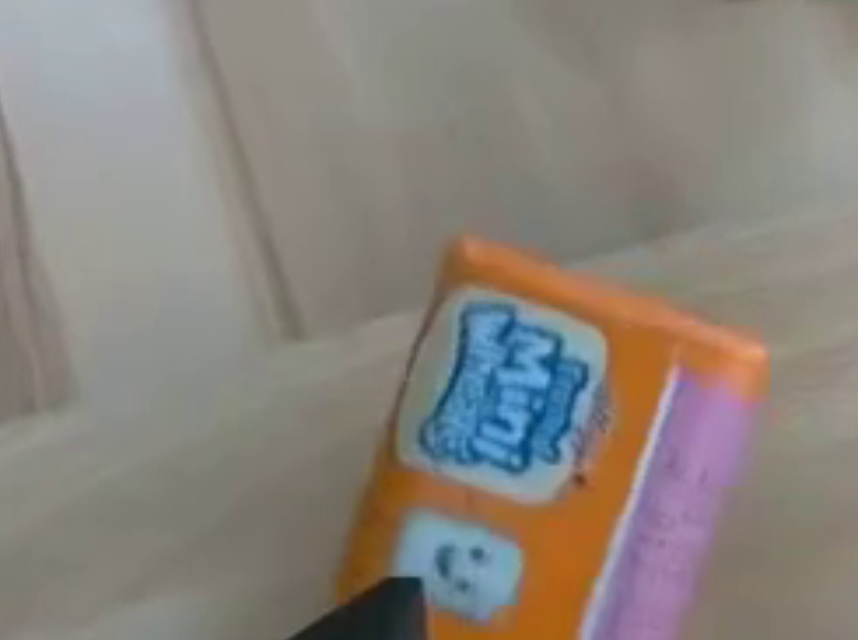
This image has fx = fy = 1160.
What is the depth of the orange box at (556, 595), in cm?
13.0
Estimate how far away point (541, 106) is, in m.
0.32
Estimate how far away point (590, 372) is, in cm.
13.2
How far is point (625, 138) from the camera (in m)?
0.32
